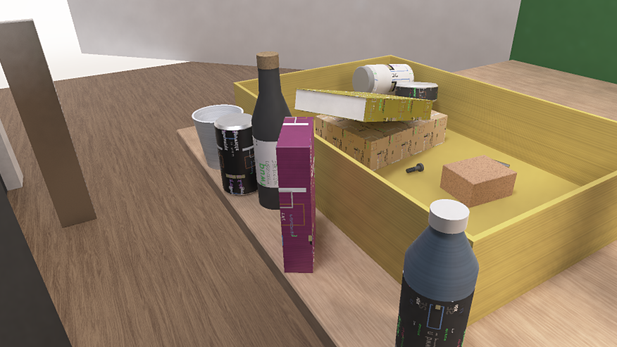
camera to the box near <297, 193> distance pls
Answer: 469 mm
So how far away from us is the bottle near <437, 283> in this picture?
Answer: 336 mm
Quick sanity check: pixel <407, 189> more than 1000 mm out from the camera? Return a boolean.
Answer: false
